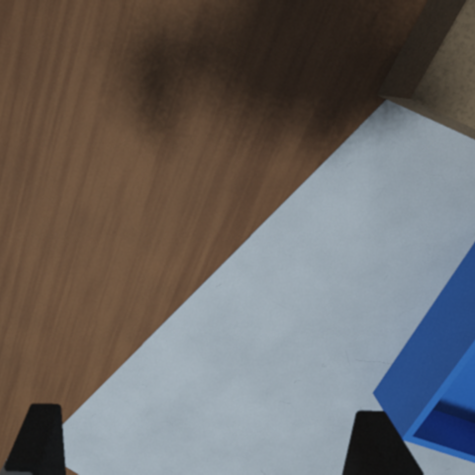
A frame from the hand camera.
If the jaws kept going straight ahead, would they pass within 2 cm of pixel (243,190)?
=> No
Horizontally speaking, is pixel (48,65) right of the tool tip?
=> No
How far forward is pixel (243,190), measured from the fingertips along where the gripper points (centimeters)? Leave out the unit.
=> 15.6
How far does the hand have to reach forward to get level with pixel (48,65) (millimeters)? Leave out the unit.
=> 156
